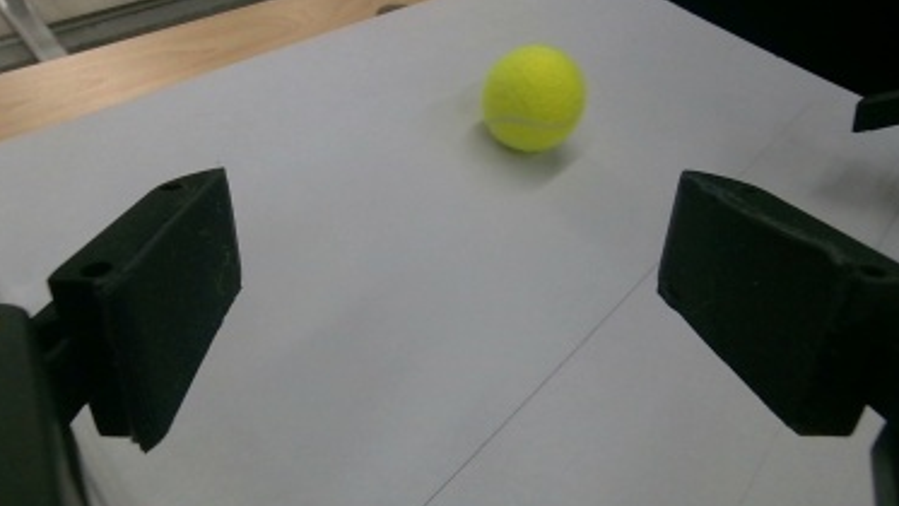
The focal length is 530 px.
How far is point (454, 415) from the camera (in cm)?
22.8
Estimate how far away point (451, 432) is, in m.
0.223
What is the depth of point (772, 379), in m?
0.075
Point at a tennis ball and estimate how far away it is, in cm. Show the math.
Location: (533, 97)
Edges: (532, 44), (532, 153)
Size in the image = 153 − 44 = 109 px
True size ≈ 6.6 cm
Depth = focal length × true size ÷ size in the image = 530 × 6.6 ÷ 109 = 32.1 cm
